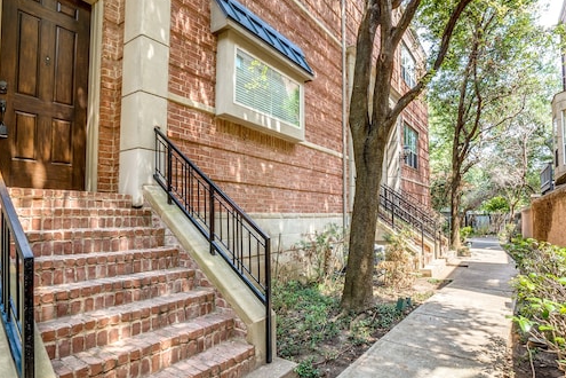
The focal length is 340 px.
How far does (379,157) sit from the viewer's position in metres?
4.99

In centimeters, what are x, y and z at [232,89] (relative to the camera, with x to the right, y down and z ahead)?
(-78, -154, 540)

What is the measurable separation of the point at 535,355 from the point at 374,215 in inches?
99.2

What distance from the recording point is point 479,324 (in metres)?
4.54

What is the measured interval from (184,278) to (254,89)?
3576 mm

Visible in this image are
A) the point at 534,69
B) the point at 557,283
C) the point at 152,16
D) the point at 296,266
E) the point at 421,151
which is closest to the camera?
the point at 557,283

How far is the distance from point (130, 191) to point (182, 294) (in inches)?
66.5

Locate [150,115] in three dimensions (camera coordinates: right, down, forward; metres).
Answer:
(-1.68, -0.94, 4.44)

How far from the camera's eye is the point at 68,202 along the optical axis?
3710mm

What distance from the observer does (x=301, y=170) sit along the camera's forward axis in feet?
23.8

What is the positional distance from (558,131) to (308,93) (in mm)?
12768

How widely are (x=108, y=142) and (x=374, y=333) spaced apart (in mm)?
4303

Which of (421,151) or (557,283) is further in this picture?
(421,151)

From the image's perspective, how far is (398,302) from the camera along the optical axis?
5083 millimetres

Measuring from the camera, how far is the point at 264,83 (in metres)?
6.09

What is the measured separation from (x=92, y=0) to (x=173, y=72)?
1280mm

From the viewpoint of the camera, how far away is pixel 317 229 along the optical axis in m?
7.60

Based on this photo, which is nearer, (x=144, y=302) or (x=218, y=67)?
(x=144, y=302)

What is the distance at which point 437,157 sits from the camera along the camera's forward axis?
26.5 m

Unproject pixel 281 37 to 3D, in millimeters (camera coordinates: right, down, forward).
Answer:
(-9, -2919, 6654)

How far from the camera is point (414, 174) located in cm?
1423

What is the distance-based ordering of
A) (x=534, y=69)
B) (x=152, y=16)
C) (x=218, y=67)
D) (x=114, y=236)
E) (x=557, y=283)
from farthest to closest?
(x=534, y=69)
(x=218, y=67)
(x=152, y=16)
(x=114, y=236)
(x=557, y=283)

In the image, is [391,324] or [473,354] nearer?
[473,354]
